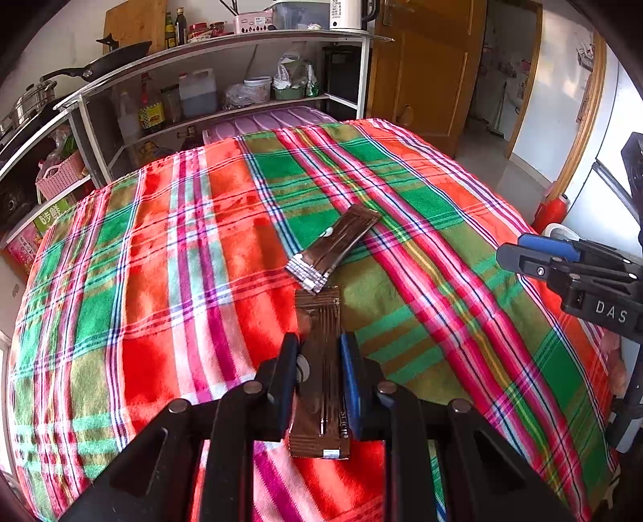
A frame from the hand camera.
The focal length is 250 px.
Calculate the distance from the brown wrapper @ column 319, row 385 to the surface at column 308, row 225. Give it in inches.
approximately 4.6 inches
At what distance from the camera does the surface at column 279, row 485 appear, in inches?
approximately 3.2 inches
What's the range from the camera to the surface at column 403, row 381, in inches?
approximately 4.4 inches
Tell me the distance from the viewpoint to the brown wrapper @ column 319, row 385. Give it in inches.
approximately 4.0 inches
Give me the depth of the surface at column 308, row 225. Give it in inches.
approximately 7.1 inches
